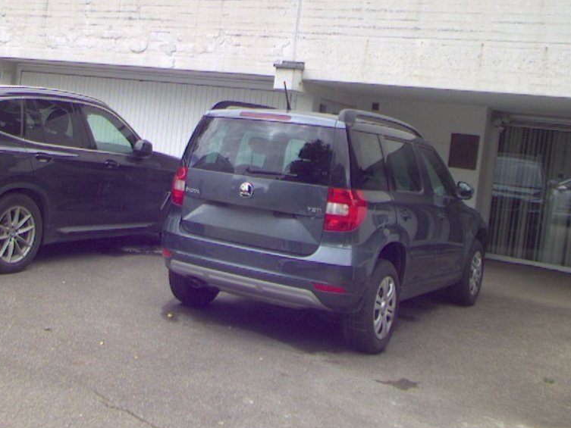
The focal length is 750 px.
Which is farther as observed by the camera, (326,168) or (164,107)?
(164,107)

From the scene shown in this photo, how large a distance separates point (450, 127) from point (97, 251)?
5396mm

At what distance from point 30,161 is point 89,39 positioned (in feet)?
15.4

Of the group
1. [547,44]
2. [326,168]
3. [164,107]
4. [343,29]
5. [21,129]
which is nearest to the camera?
[326,168]

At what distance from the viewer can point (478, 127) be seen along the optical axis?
35.3 feet

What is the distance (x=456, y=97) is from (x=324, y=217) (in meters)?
4.79

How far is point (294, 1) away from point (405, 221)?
179 inches

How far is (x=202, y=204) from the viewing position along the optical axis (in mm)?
5590

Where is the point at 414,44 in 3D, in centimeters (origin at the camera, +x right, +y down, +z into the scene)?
(146, -189, 879)

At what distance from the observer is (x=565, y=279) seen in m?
10.3

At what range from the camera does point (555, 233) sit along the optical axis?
1114 centimetres

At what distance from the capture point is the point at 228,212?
5.48 metres

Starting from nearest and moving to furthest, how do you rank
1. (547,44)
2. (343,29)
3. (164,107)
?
1. (547,44)
2. (343,29)
3. (164,107)

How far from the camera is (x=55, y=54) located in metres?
10.9

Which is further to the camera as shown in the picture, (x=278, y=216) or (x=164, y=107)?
(x=164, y=107)

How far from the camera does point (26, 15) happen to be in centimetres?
1109

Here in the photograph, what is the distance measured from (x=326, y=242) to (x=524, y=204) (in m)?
6.93

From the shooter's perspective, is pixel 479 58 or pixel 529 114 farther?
pixel 529 114

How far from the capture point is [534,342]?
662cm

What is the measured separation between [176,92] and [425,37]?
12.4 ft

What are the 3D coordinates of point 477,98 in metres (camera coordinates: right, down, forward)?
(2.27, -1.34, 9.32)

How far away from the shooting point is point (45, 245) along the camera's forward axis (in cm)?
686

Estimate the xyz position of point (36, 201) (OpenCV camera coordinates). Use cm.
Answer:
(-232, -10, 676)
